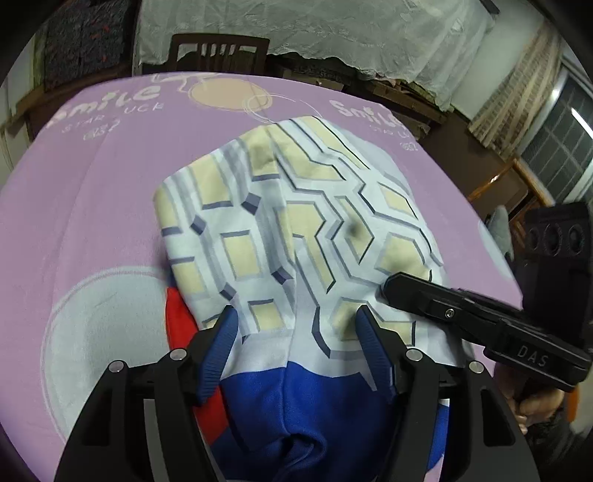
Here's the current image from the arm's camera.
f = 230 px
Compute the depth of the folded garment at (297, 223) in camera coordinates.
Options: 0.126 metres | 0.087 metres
0.126 metres
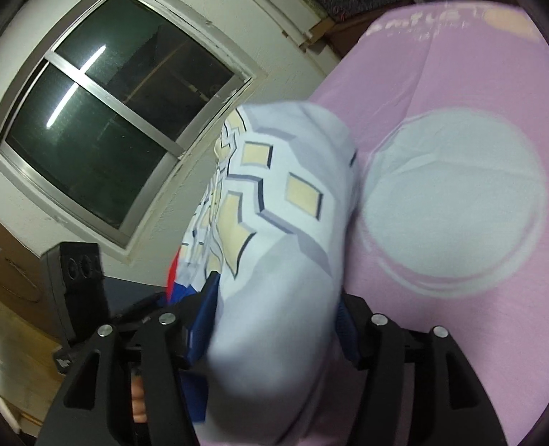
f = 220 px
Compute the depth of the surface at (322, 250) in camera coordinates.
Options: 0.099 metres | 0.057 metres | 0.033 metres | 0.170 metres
0.099 metres
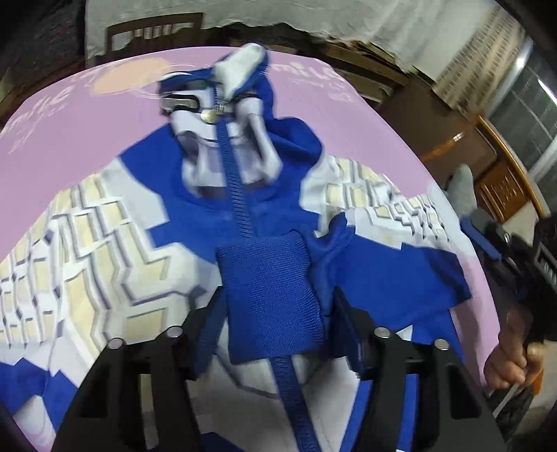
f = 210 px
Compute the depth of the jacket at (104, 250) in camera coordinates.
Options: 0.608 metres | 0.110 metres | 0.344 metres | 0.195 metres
0.110 metres
